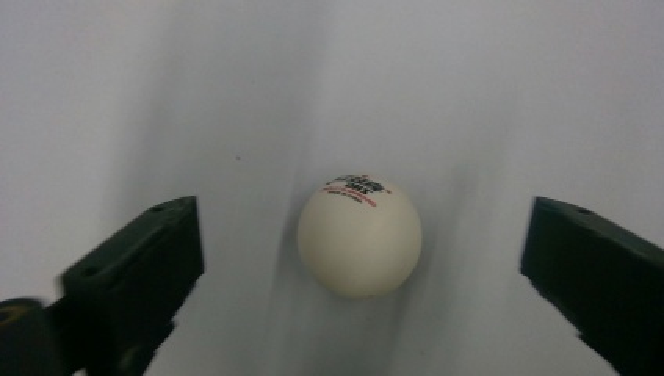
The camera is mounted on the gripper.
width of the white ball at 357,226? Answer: The white ball at 357,226: about 3.8cm.
